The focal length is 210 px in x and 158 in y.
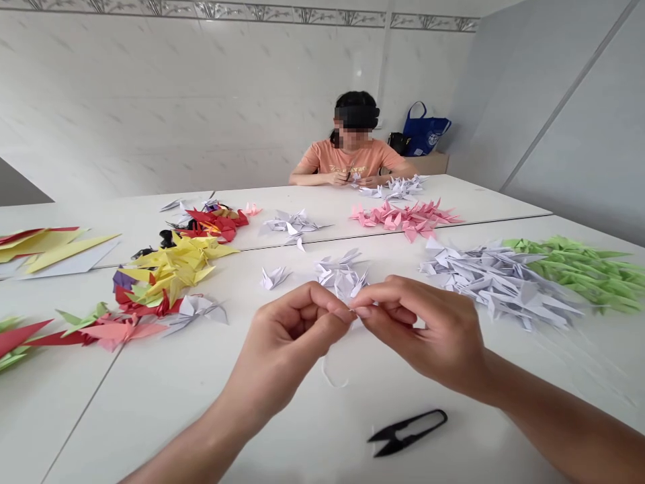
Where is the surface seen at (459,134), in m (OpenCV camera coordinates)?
(1.153, -1.197, 1.741)

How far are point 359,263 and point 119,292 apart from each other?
1.643 feet

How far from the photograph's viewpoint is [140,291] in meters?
0.454

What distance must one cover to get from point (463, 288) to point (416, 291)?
335 mm

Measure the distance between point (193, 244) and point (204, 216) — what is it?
13.8cm

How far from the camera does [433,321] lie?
12.6cm

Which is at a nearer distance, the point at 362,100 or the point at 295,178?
the point at 362,100

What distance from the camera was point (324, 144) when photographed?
1.098 meters

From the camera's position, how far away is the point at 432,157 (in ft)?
6.277

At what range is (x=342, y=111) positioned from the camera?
2.792ft

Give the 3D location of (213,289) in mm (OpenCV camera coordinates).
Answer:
(-239, 139, 477)

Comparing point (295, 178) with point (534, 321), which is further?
point (295, 178)

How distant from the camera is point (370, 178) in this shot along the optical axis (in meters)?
0.976

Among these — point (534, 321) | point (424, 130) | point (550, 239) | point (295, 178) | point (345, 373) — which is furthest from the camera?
point (424, 130)

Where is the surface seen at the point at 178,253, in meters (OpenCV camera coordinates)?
(-0.343, 0.035, 0.522)

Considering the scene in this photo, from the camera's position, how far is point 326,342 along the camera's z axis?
0.133 metres

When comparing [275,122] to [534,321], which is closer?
[534,321]

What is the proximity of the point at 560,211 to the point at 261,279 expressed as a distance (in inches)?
75.99

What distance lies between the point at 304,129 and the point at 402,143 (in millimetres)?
860

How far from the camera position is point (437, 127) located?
1623mm

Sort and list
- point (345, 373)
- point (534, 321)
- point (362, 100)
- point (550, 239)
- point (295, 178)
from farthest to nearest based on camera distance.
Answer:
point (295, 178) → point (362, 100) → point (550, 239) → point (534, 321) → point (345, 373)

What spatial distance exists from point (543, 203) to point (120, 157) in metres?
3.220

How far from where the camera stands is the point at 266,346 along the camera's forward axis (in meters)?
0.142
